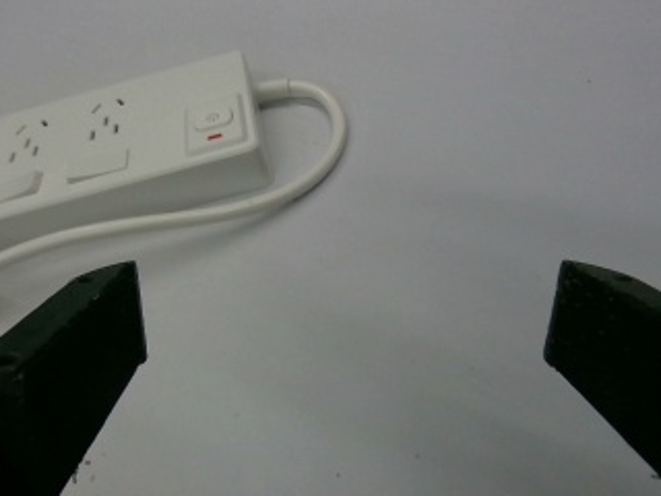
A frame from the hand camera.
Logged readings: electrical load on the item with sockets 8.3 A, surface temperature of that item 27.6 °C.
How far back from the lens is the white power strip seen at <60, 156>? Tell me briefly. Approximately 213 millimetres.
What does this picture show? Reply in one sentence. A white power strip with its cord curving around it lies on a pale surface, with two dark gripper fingers in the foreground.
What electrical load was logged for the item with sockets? 8.3 A
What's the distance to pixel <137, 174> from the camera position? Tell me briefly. Roughly 197 millimetres from the viewpoint.
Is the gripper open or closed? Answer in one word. Open
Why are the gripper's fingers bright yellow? The gripper's fingers aren't yellow; they are black.
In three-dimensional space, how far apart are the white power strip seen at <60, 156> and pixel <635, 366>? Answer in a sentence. The distance is about 237 millimetres.
